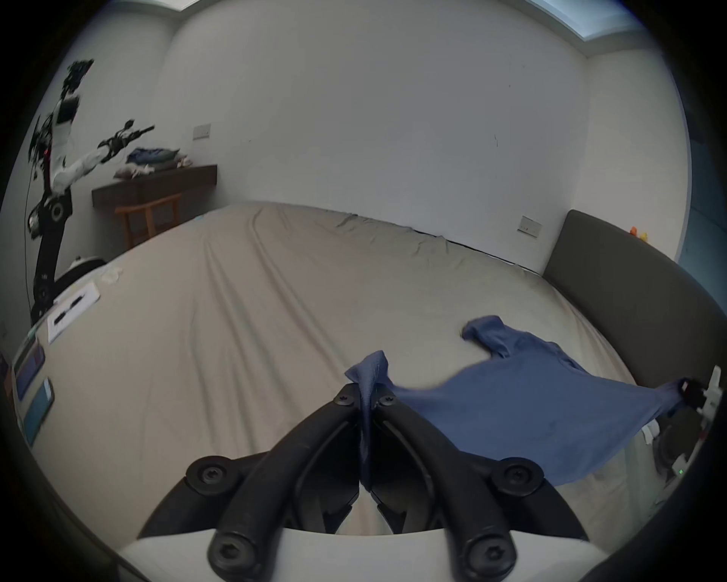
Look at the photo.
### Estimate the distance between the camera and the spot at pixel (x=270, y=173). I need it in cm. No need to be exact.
106

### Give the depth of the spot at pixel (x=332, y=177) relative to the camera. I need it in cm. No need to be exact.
105

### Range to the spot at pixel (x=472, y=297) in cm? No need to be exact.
60

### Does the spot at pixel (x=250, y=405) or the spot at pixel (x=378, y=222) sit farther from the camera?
spot at pixel (x=378, y=222)

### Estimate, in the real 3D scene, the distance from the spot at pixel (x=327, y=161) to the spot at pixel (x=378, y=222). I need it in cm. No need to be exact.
43

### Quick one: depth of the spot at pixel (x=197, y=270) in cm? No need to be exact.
44

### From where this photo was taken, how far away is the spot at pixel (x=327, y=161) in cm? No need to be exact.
101

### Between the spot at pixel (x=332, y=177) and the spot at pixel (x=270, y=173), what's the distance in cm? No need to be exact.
38

